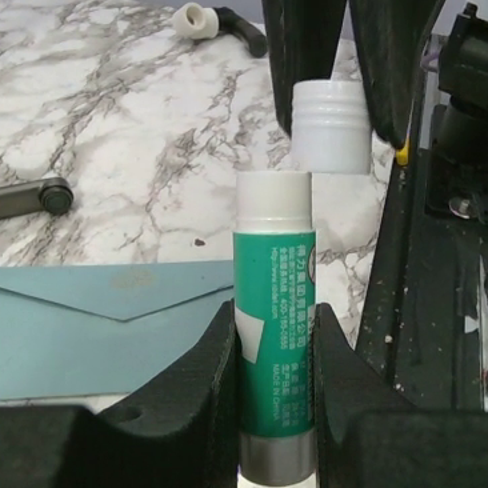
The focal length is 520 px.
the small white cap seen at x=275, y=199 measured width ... 0.7 in
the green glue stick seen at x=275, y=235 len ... 2.9 in
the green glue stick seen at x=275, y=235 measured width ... 0.7 in
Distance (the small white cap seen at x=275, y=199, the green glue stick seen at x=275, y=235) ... 0.3 in
